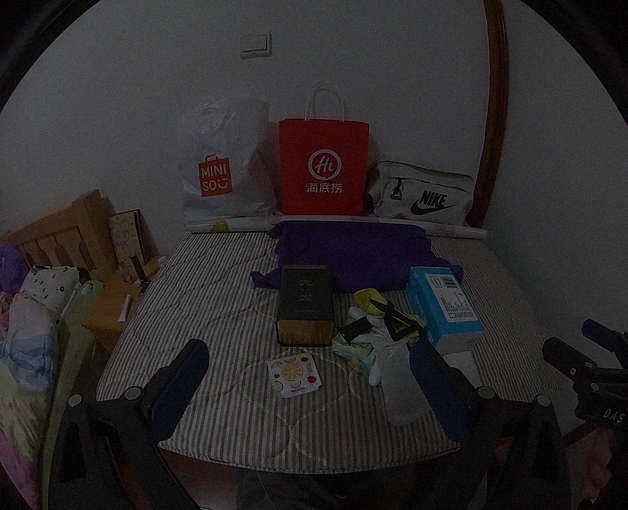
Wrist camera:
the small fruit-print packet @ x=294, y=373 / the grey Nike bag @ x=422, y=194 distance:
57 centimeters
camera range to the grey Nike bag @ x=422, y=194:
60 centimeters
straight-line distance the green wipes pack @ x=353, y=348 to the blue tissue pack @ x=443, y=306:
16 centimeters
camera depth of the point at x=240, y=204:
57 centimeters
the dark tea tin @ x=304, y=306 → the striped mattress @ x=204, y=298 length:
21 centimeters
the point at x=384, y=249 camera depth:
55 centimeters
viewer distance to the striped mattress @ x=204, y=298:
42 centimeters
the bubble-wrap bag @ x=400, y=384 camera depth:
27 centimeters
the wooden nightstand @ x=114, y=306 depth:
59 centimeters
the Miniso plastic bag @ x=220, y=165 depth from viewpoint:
51 centimeters
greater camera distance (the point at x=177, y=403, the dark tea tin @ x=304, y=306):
the dark tea tin @ x=304, y=306
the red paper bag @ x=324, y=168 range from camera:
58 centimeters
